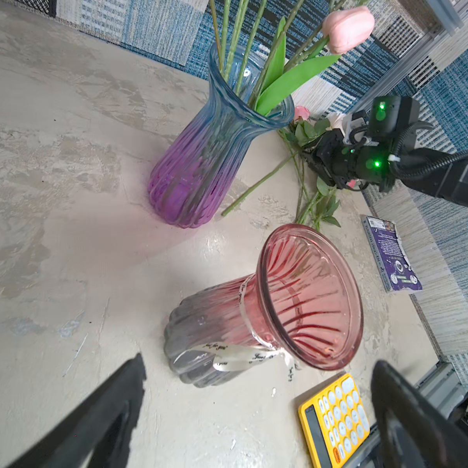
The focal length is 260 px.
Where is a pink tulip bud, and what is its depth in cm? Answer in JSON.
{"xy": [349, 25], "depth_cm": 23.9}
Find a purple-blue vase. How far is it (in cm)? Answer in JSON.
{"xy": [193, 174], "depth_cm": 32.0}
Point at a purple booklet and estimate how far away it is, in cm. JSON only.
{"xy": [394, 265], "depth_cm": 68.0}
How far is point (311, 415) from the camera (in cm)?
36.7
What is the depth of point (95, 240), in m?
0.323
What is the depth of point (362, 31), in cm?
24.6
